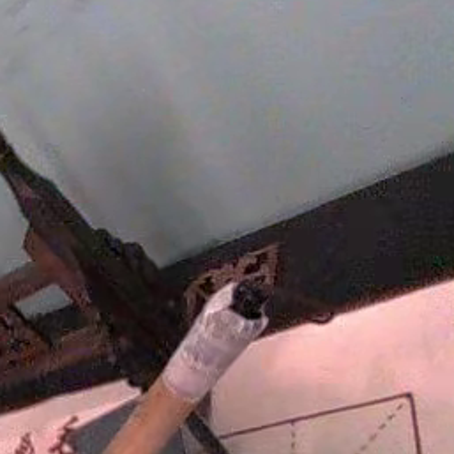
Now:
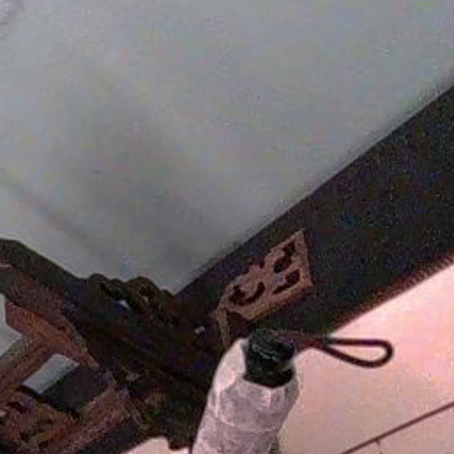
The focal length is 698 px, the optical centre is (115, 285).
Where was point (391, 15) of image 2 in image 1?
[397, 88]
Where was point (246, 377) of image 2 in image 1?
[230, 307]
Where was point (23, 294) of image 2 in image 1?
[45, 225]
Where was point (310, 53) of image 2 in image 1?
[324, 100]
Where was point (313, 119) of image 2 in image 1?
[311, 155]
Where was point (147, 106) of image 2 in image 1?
[178, 104]
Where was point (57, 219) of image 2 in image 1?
[70, 178]
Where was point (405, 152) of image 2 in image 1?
[377, 204]
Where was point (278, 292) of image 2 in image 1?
hidden
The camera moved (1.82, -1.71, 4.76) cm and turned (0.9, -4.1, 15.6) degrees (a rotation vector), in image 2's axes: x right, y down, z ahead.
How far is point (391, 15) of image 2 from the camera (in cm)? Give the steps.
Match in image 1: (397, 88)
Lens distortion: small
With the camera's turn undone = (397, 88) rotated by (-0.9, 4.1, -15.6) degrees = (390, 17)
Parallax in y = 17 - 15 = 2 px, too small to triangulate
Depth by eye ≈ 28.9 cm
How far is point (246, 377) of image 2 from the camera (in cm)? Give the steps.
Match in image 1: (230, 307)
Lens distortion: small
With the camera's turn undone = (230, 307) rotated by (-0.9, 4.1, -15.6) degrees = (285, 279)
Parallax in y = 279 - 377 = -98 px
Pixels from centre = 279 - 285 = -6 px
Depth = (focal length * move down - pixels from centre * move ahead) / parallax = (698 * (-1.71) - (-6) * 4.76) / (-98) = (-1193.58 - (-28.56)) / (-98) = -1165.02 / (-98) = 11.9 cm
